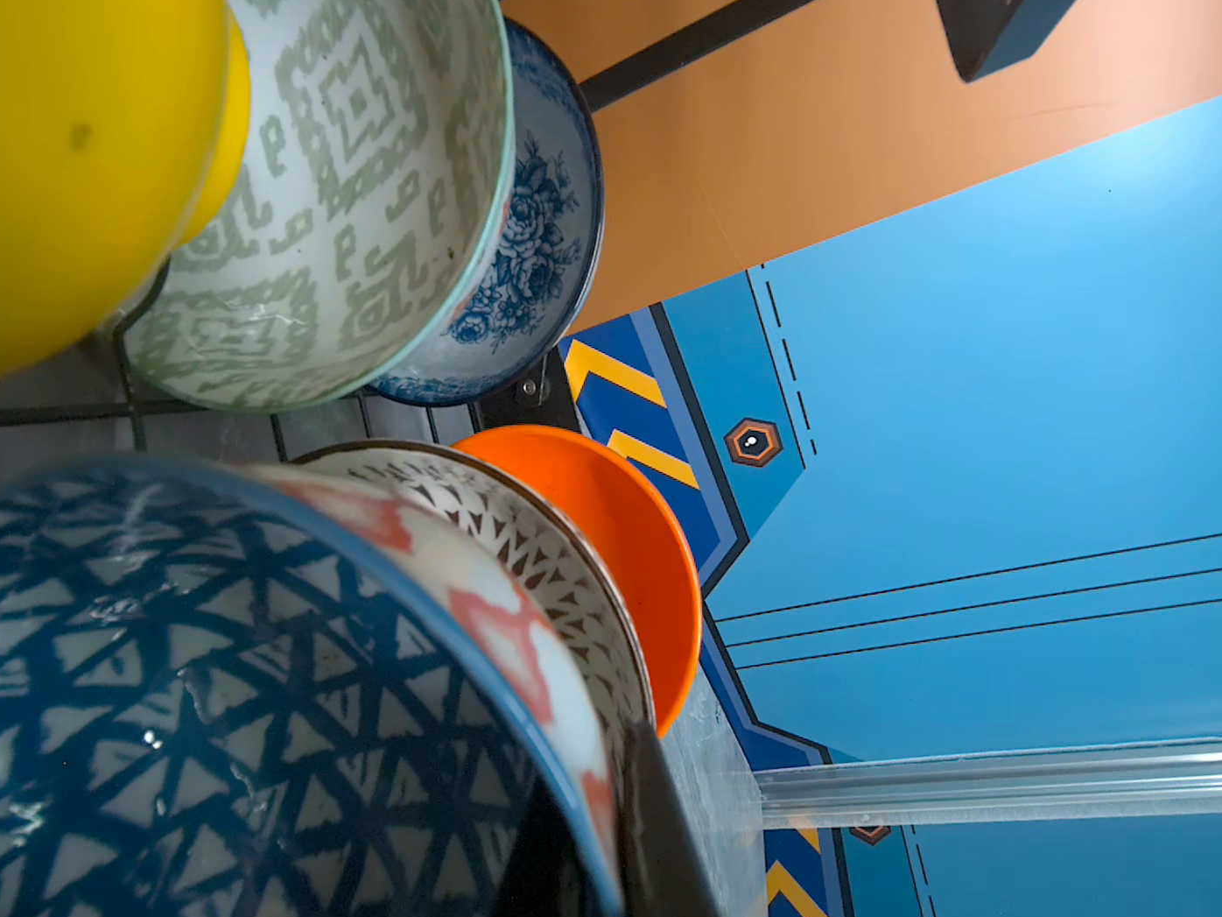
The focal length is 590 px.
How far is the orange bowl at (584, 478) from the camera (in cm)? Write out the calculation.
Physical size ≈ 9.0 cm
Edges: (526, 425), (697, 666)
Size in the image = √((697 − 526)² + (666 − 425)²) = 296 px
Distance = focal length × physical size / size in the image = 590 × 9.0 / 296 = 17.9 cm
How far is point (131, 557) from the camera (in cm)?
9.8
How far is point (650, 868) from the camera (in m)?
0.06
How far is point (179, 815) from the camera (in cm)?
11.5
